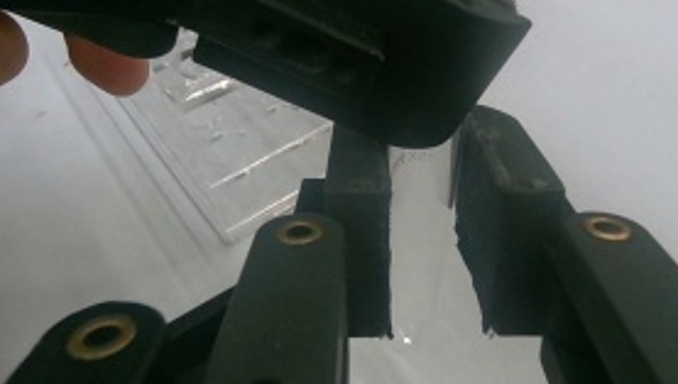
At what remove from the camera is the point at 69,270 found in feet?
0.67

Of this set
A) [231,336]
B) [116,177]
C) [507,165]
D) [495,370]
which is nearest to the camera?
[231,336]

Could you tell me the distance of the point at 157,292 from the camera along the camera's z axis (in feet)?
0.65

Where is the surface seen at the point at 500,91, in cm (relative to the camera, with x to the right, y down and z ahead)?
(8.1, -5.0, 25.7)

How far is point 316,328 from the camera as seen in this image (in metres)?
0.06

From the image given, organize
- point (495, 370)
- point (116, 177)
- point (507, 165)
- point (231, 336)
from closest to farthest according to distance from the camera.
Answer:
point (231, 336), point (507, 165), point (495, 370), point (116, 177)

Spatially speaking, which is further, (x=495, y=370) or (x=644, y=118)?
(x=644, y=118)

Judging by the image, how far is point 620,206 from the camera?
0.21m

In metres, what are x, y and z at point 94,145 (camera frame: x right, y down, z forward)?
(-0.108, -0.021, 0.245)

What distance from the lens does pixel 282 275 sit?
0.07 metres

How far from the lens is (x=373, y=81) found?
0.07 m

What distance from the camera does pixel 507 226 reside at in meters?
0.07

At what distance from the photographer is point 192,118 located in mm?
252

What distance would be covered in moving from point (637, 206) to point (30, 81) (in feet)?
0.95

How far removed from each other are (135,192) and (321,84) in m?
0.18

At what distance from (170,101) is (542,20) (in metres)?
0.21

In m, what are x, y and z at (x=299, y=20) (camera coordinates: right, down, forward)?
(-0.005, -0.021, 0.064)

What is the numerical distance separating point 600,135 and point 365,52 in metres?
0.21

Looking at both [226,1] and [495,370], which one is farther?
[495,370]

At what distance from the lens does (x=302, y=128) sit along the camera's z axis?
242mm

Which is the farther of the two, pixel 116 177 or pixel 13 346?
pixel 116 177

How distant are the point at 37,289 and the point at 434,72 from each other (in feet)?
0.60
